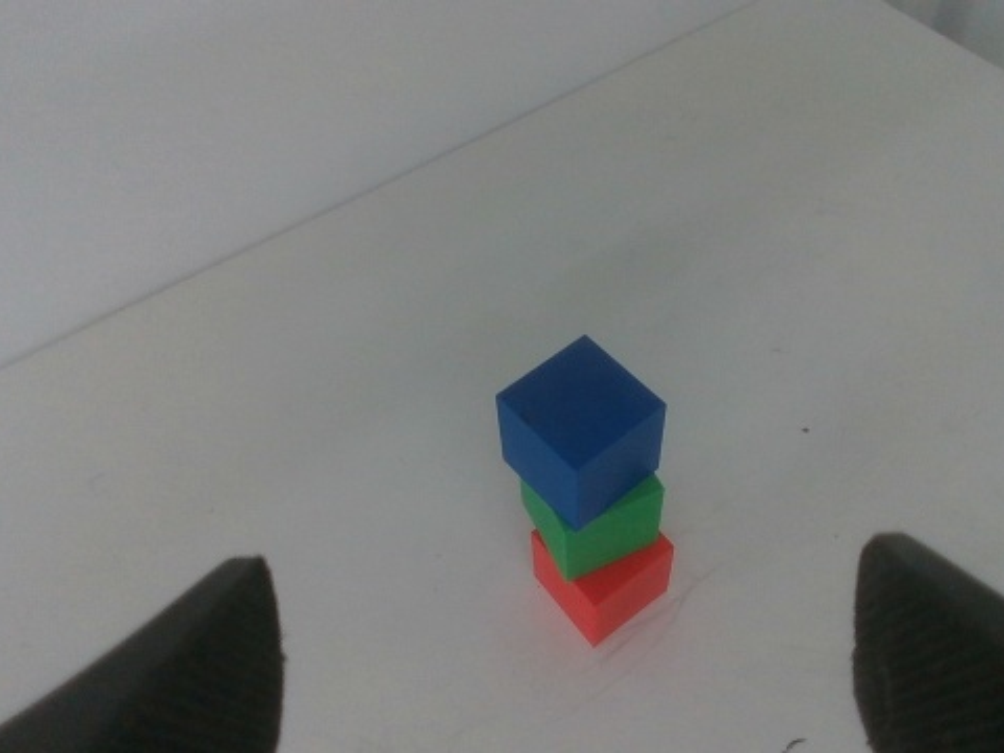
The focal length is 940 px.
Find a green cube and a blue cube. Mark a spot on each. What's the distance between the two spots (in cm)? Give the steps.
Green cube: at (618, 534), depth ~ 42.5 cm
Blue cube: at (580, 411), depth ~ 37.6 cm
Gap in the image plane ~ 6.0 cm
Depth gap = 42.5 - 37.6 = 4.9 cm
Distance = sqrt(gap in the image plane**2 + depth gap**2) = sqrt(6.0**2 + 4.9**2) = 7.7 cm
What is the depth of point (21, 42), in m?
0.490
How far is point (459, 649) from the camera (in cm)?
49.1
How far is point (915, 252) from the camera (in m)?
0.637
